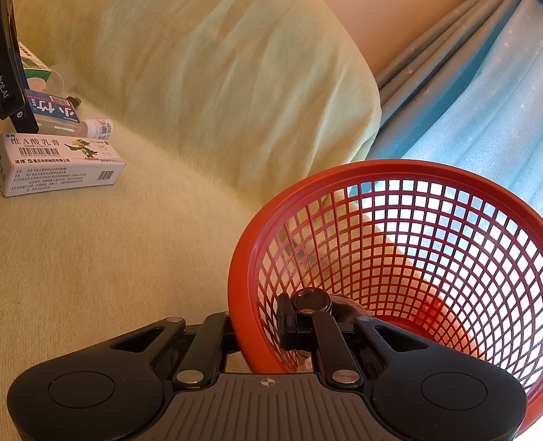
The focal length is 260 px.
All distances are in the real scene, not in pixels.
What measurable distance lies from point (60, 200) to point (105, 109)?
269mm

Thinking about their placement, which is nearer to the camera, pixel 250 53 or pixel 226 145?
pixel 250 53

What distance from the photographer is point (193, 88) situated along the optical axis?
0.432m

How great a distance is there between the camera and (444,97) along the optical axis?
73.8 cm

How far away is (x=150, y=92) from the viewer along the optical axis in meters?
0.402

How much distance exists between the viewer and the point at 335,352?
67 millimetres

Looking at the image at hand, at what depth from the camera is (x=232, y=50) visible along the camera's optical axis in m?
0.414

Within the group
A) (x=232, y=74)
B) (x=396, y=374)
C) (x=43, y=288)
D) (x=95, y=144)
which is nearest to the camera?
(x=396, y=374)

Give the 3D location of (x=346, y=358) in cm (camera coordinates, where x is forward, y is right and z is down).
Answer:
(6.3, 2.1, 3.7)

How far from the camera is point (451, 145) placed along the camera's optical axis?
0.700m

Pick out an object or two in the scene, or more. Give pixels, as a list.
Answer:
- tilted red mesh basket [428, 257]
- light blue curtain [481, 109]

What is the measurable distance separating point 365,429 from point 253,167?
1.862ft

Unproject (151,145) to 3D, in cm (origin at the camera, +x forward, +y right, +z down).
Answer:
(45.2, -22.1, -14.2)

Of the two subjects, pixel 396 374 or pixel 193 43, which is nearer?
pixel 396 374

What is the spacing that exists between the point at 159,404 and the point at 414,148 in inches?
36.34

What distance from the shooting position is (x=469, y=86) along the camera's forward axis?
69.4 cm

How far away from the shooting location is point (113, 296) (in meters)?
0.187

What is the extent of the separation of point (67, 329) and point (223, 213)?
0.371 meters
